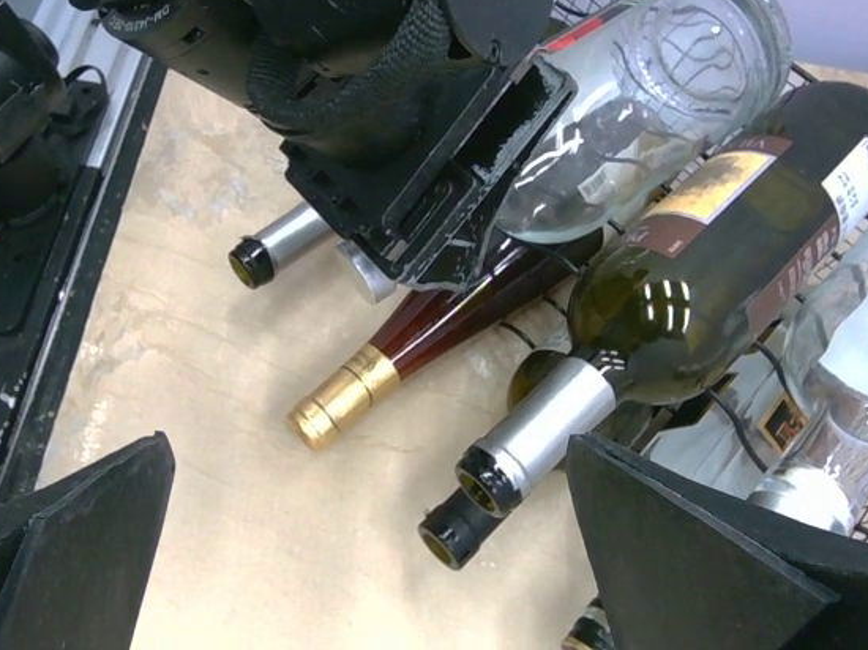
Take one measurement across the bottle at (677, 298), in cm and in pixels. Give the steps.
Real size ≈ 6.7 cm
Opposite edges: (619, 242), (736, 355)
Apparent size = √((736 − 619)² + (355 − 242)²) = 163 px
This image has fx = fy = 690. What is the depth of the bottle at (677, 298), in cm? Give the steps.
Depth = focal length × real size ÷ apparent size = 690 × 6.7 ÷ 163 = 28.4 cm
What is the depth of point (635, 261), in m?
0.295
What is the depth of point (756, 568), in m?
0.075
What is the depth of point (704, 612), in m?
0.087
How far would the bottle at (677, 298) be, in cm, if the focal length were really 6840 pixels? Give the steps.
Depth = focal length × real size ÷ apparent size = 6840 × 6.7 ÷ 163 = 281.2 cm
